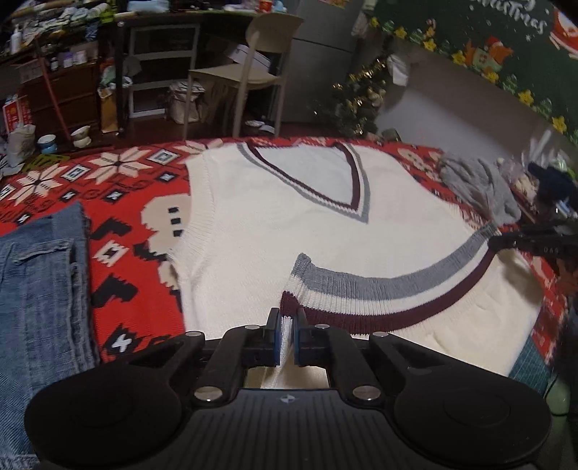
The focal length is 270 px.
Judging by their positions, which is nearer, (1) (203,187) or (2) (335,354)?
(2) (335,354)

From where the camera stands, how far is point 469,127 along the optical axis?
1021mm

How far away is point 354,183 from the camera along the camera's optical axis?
1.183ft

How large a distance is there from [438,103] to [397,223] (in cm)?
130.7

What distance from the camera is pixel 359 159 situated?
41.8 cm

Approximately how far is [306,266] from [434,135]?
4.730 ft

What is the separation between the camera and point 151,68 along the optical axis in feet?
4.163

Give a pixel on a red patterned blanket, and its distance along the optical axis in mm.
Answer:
[119,203], 247 mm

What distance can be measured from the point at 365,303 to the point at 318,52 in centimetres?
173.0

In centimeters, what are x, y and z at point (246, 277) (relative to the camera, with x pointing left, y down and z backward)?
(3.4, 2.0, -21.4)

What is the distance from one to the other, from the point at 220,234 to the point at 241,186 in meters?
0.078

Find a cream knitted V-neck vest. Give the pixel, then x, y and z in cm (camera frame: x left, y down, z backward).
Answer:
(253, 224), at (3.4, -2.7, -25.8)

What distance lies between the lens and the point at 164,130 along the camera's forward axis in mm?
1372

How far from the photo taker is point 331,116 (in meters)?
1.593

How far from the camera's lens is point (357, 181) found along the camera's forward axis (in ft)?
1.203

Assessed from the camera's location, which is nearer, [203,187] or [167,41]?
[203,187]

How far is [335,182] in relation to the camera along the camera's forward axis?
350mm

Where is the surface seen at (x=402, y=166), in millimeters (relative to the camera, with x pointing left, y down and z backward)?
(-210, -157, -446)

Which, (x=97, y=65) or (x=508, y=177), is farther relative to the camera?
(x=97, y=65)
